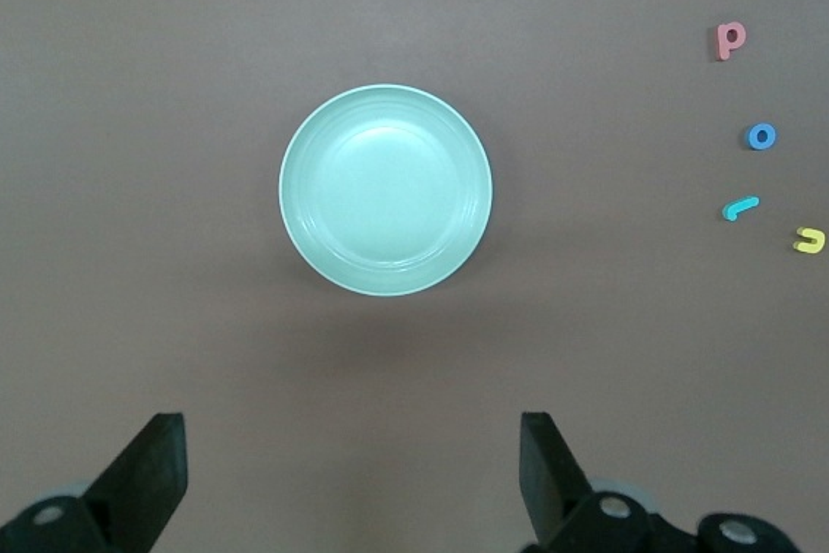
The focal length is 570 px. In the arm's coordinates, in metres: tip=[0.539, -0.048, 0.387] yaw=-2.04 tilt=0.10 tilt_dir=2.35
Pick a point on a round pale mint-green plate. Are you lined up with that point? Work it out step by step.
Round pale mint-green plate: pixel (383, 180)
Where the gripper would land: (391, 203)
Error right in the image ≈ -0.008 m
Error up in the image ≈ 0.022 m
Image right, in the arm's axes = (cos(yaw), sin(yaw)) = (cos(-2.04), sin(-2.04)) = (-0.452, -0.892)
Image up, in the arm's axes = (-sin(yaw), cos(yaw)) = (0.892, -0.452)
Move = error right × image right + error up × image up = -0.008 × (-0.452, -0.892) + 0.022 × (0.892, -0.452) = (0.023, -0.003) m
Target = tip + move = (0.539, -0.048) + (0.023, -0.003) = (0.562, -0.051) m
Length of the move = √(0.023² + (-0.003)²) = 0.023 m
Lined up (within 0.02 m)? 0.023 ≥ 0.02, so no
